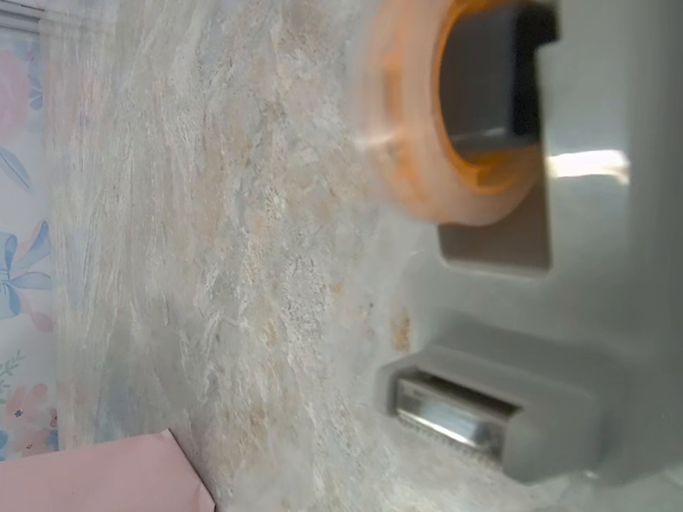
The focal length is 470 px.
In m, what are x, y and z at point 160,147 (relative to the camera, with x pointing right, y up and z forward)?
(-0.129, 0.071, 0.314)

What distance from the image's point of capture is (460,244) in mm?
105

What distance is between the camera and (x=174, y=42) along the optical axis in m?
0.292

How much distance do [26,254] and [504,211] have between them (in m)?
0.849

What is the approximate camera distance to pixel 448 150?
85mm

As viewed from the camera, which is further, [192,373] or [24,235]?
[24,235]

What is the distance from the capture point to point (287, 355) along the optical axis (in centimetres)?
20.9

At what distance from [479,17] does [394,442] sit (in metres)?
0.126

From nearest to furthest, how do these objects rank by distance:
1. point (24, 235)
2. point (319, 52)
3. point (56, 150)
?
point (319, 52) < point (56, 150) < point (24, 235)

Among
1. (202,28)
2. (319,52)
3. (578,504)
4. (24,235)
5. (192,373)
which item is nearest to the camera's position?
(578,504)

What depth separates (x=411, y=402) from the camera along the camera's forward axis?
104 mm

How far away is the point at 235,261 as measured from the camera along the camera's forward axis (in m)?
0.241

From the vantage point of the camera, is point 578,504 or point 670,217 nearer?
point 670,217

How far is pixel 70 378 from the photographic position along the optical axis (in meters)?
0.596

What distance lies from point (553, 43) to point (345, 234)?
10.8cm

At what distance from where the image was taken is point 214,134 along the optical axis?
0.254 metres

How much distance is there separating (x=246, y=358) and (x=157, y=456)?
118 millimetres

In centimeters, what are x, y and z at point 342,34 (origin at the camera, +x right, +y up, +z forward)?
(-0.2, 7.5, 18.2)

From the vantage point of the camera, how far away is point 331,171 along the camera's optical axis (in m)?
0.187

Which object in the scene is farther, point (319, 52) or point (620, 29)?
point (319, 52)

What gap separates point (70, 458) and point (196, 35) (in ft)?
0.852

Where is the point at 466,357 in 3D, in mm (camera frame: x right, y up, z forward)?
(26, -21, 109)

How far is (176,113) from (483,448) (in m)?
0.269
